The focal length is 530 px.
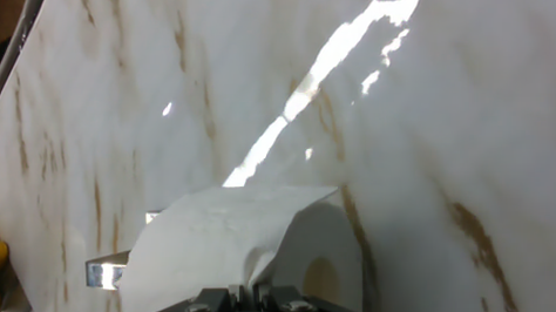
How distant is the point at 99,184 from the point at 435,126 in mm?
326

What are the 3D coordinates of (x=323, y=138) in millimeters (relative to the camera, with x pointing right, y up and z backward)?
(31, 12, -366)

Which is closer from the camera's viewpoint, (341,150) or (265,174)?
(341,150)

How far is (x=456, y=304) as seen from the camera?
30.8 cm

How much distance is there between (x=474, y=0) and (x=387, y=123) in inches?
3.43

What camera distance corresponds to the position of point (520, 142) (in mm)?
295

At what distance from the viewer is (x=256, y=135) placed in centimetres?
40.1

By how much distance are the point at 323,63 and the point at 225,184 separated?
121mm

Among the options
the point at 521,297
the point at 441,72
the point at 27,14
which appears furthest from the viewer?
the point at 27,14

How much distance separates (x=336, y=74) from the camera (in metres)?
0.365

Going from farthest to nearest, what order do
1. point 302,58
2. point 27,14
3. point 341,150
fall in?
point 27,14, point 302,58, point 341,150

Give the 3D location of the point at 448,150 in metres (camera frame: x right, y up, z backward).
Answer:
(0.100, 0.003, -0.317)

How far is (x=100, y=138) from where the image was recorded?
0.510 meters

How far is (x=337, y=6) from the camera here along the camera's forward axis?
0.368m

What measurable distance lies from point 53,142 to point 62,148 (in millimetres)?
19

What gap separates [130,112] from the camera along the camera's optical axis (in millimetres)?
487

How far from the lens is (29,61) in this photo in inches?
23.43

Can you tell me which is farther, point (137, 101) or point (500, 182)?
point (137, 101)

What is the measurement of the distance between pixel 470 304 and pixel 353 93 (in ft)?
0.482

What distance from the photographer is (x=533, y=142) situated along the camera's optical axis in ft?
0.956

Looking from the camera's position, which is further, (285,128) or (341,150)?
(285,128)

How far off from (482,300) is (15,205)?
0.498 metres

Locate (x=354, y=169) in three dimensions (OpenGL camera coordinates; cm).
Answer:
(5.0, -0.9, -35.1)
